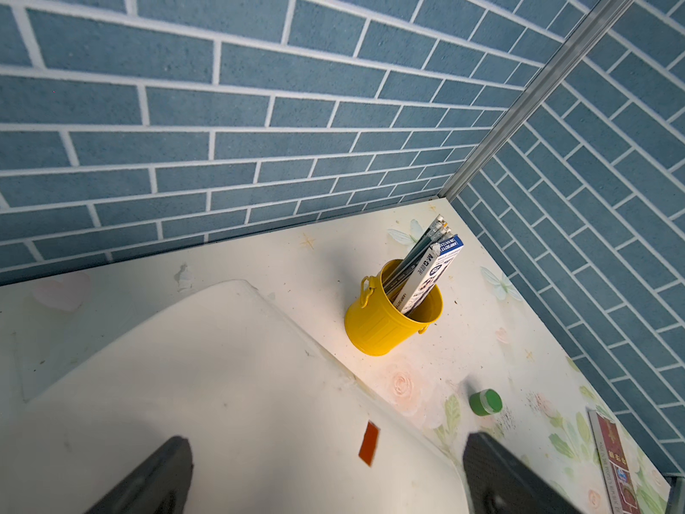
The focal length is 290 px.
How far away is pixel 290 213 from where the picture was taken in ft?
1.684

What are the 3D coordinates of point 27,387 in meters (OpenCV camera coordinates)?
(-0.312, 0.120, 0.261)

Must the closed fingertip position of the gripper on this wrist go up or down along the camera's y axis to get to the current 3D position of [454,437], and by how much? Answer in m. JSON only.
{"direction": "down", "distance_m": 0.197}

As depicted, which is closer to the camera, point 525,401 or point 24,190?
point 24,190

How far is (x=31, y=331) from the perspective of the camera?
0.939 feet

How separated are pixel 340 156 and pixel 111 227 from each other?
0.325 m

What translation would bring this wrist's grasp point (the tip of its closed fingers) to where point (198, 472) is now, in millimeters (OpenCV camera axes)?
(-48, 17, 6)

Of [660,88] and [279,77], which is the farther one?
[660,88]

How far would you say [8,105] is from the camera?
21.1cm

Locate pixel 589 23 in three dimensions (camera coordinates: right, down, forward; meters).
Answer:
(0.434, -0.384, 0.558)

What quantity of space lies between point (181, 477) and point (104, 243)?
14.77 inches

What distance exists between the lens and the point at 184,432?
0.109 m

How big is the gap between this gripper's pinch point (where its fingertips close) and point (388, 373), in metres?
0.369

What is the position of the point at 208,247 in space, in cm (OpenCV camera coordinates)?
(-20.3, -1.2, 42.5)

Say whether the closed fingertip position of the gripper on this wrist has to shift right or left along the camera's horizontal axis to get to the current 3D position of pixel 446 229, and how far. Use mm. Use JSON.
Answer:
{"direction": "right", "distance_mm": 133}

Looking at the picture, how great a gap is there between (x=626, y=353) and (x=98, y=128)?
3.064ft

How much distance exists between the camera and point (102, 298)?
0.329 m

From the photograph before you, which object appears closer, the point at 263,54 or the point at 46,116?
the point at 46,116

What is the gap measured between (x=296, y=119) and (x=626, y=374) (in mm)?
806

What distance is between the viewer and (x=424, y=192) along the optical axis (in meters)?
0.771

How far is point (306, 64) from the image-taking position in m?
0.318

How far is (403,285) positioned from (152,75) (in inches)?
13.16

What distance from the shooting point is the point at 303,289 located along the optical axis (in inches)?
17.84

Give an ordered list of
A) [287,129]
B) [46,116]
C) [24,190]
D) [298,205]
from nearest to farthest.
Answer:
[46,116], [24,190], [287,129], [298,205]

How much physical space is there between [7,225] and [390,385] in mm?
482

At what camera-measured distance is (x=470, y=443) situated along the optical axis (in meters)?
0.087

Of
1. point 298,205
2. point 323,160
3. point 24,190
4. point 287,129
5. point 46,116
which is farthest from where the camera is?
point 298,205
